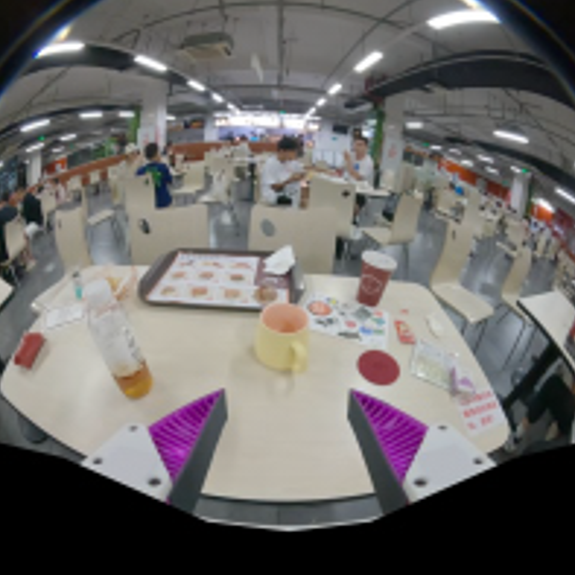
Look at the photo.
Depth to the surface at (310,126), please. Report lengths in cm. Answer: 677.1 cm
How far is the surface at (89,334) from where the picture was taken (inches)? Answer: 17.7 in
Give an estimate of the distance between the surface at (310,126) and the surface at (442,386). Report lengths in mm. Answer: 8223 mm
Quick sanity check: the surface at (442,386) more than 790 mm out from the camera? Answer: nope
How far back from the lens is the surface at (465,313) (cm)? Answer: 123.4 cm
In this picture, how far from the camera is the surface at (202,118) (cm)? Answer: 624.4 cm
